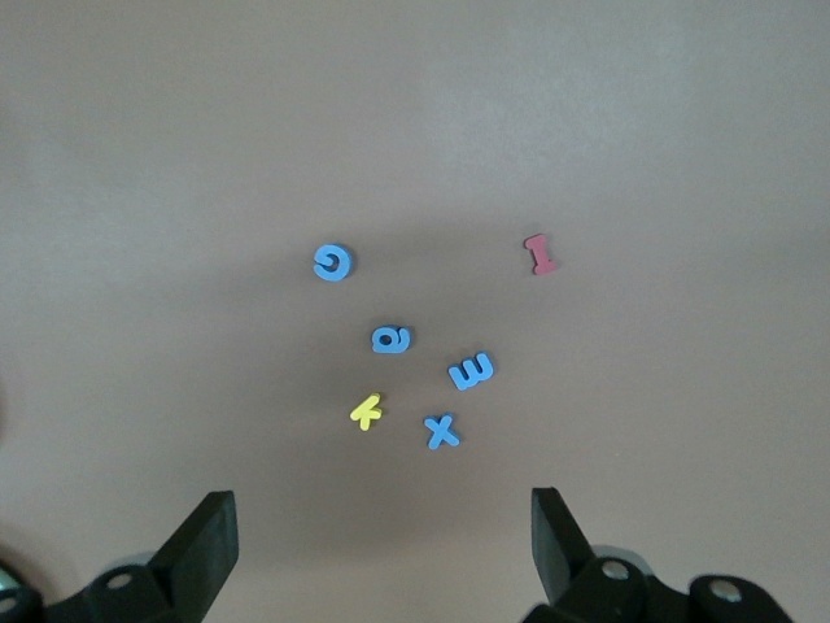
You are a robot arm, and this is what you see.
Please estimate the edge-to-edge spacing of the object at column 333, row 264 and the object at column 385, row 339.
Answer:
53 mm
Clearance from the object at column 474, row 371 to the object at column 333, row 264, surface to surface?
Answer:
122 mm
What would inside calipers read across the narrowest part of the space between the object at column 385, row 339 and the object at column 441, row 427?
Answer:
69 mm
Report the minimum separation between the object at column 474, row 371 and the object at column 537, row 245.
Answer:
82 mm
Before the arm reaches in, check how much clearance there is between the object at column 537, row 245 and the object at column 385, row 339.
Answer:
119 mm
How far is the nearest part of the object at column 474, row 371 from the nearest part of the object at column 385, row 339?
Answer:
42 mm
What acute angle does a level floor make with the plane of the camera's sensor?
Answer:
16 degrees
